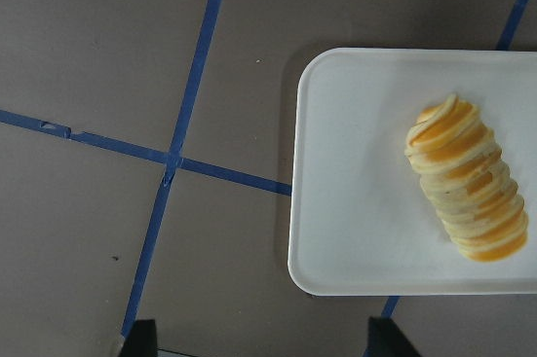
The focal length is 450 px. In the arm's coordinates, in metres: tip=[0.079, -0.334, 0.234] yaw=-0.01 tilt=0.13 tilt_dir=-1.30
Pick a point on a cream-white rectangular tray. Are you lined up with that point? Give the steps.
Cream-white rectangular tray: at (368, 236)
Where the gripper would land: (231, 178)
Error right in the picture ~ 0.123 m
Error up in the picture ~ -0.059 m
Picture right, in the arm's axes = (cos(yaw), sin(yaw)) = (cos(-0.01), sin(-0.01)) = (1.000, -0.010)
Picture up, in the arm's axes = (-sin(yaw), cos(yaw)) = (0.010, 1.000)
Move = error right * picture right + error up * picture up = 0.123 * (1.000, -0.010) + (-0.059) * (0.010, 1.000) = (0.122, -0.060) m
Target = tip + move = (0.079, -0.334) + (0.122, -0.060) = (0.201, -0.394) m
Distance to move = sqrt(0.122**2 + (-0.060)**2) = 0.136 m
Lined up (within 0.02 m)? 0.136 >= 0.02, so no
